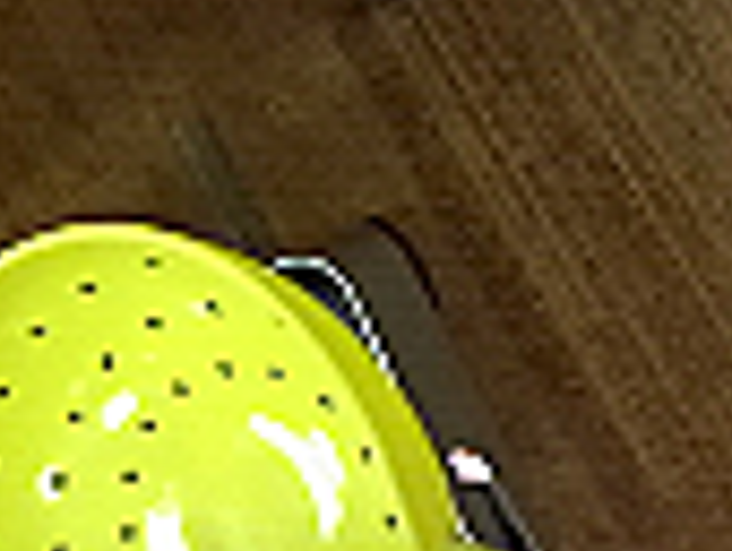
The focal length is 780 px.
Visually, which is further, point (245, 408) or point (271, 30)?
point (271, 30)

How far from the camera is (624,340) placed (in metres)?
0.774

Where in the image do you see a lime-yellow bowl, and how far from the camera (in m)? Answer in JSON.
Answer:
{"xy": [133, 486], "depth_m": 0.184}

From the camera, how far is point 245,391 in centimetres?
17.9

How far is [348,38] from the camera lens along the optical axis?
0.839 meters

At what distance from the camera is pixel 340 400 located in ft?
0.522

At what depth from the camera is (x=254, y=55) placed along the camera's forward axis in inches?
34.42

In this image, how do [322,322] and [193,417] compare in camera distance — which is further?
[193,417]

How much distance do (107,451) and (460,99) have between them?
0.681 m

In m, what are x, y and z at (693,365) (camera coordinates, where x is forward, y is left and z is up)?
(0.761, -0.320, -0.089)

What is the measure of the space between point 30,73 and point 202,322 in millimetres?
917

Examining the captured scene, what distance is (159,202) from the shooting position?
0.924 m

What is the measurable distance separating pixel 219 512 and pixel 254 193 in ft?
2.383

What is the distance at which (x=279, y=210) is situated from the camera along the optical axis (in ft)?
2.880

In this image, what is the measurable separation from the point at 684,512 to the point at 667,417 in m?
0.095

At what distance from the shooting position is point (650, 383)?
2.527 feet

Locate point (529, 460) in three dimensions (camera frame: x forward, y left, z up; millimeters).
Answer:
(811, -170, -193)

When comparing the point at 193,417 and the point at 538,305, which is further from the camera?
the point at 538,305
